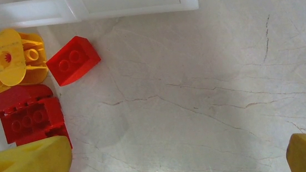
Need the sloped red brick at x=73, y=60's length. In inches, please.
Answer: around 2.1 inches
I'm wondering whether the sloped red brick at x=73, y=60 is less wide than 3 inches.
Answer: yes
